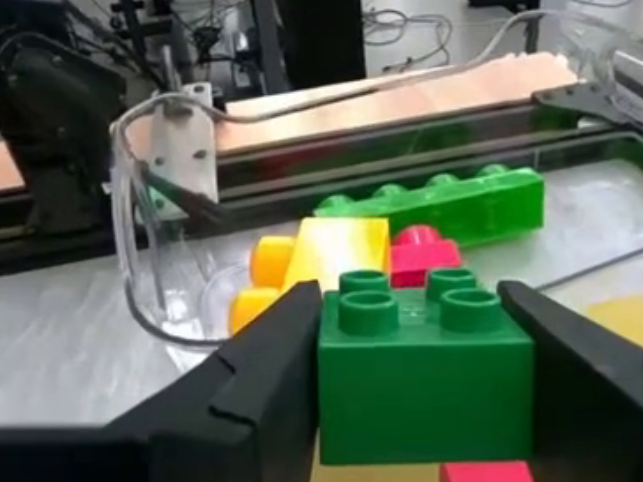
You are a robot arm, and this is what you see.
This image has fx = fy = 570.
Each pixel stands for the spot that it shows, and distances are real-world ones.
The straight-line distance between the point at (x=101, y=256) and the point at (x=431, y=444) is 32.5 centimetres.
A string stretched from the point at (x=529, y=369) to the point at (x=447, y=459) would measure 1.8 centimetres.
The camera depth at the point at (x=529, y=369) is 8.4 centimetres.
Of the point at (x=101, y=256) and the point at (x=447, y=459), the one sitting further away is the point at (x=101, y=256).
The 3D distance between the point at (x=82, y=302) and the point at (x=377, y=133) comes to 22.4 centimetres.
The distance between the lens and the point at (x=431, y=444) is 8.5 centimetres.
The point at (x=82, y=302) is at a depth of 34.0 centimetres.
